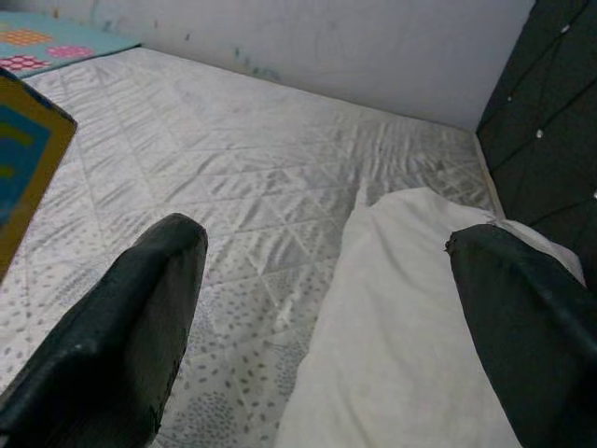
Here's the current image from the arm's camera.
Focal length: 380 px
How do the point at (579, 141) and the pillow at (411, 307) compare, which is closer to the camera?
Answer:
The pillow at (411, 307)
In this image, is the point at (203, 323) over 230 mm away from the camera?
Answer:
Yes
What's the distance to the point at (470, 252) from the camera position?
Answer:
9.3 cm
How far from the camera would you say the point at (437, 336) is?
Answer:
32.5 cm
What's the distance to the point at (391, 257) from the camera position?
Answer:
43.1 cm
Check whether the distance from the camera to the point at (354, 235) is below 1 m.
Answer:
Yes
